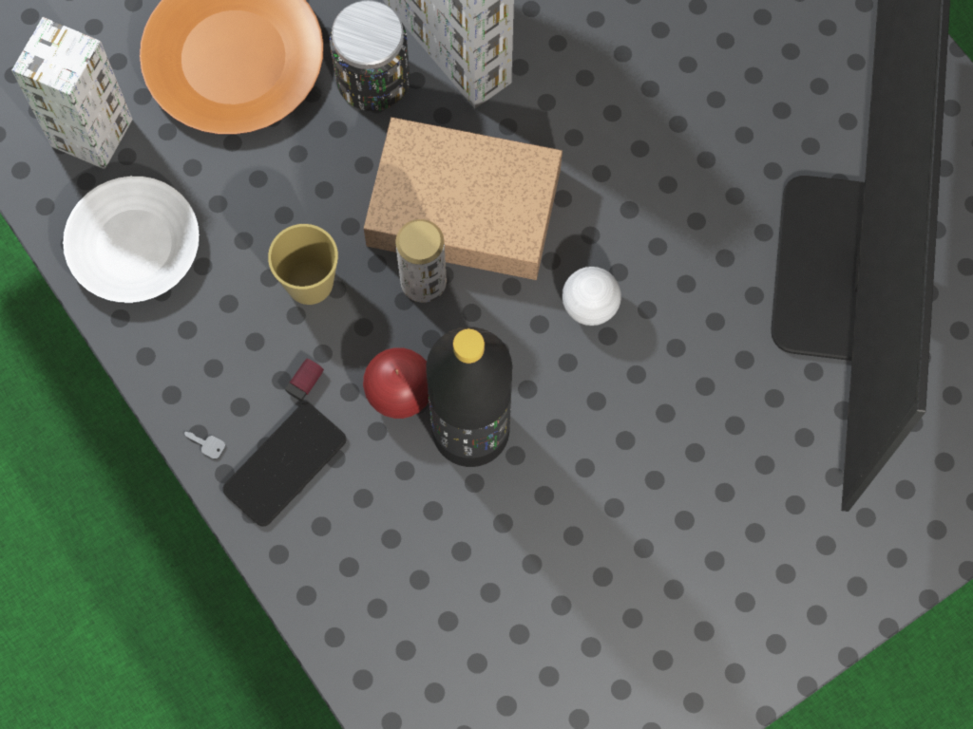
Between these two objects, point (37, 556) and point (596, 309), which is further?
point (37, 556)

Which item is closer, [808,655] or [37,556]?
[808,655]

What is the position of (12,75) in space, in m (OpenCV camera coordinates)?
(-0.568, -0.347, 2.331)

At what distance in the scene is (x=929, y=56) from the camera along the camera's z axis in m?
1.863

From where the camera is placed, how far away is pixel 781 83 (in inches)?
91.69

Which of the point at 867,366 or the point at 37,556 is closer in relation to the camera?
the point at 867,366

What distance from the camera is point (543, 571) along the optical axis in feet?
7.049

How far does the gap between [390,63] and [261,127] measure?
7.14 inches

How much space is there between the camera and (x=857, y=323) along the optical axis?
6.948ft

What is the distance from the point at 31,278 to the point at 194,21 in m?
0.732

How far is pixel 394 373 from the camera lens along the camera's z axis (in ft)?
7.025

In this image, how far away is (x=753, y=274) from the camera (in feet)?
7.398

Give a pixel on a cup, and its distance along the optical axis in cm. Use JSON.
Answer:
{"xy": [304, 262], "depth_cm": 225.5}

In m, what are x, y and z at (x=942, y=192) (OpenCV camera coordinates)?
(0.536, -0.203, 2.286)

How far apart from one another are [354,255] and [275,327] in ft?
0.414

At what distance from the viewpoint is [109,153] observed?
228.7 cm

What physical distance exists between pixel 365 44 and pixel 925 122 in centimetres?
67.8

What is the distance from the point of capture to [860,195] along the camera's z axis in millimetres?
2274
